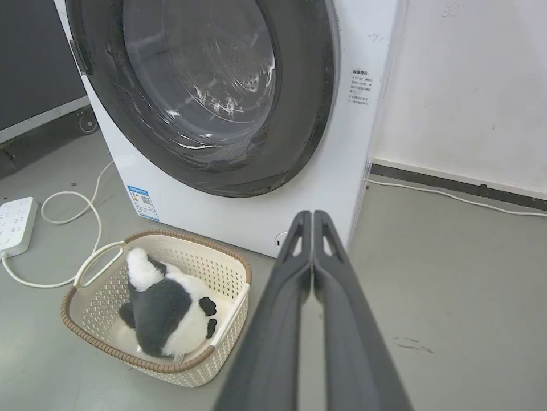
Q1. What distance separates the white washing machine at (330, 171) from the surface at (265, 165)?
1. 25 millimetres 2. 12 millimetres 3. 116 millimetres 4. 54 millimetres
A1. 3

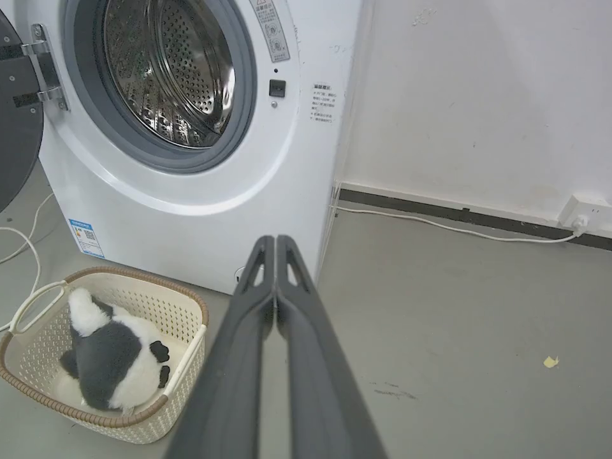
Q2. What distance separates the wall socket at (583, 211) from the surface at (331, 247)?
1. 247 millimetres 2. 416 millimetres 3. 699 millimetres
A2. 3

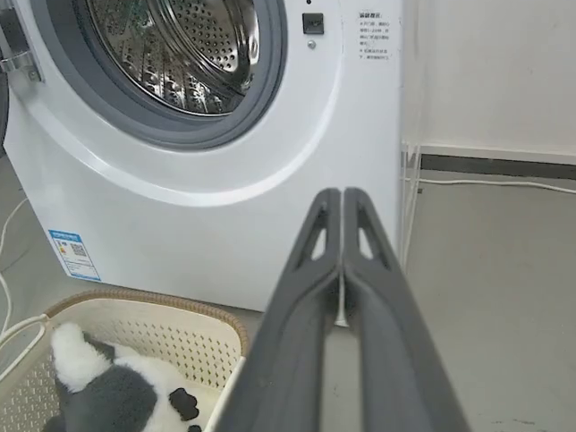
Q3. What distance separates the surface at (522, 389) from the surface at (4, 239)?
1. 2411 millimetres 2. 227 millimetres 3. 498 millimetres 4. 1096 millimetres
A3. 4

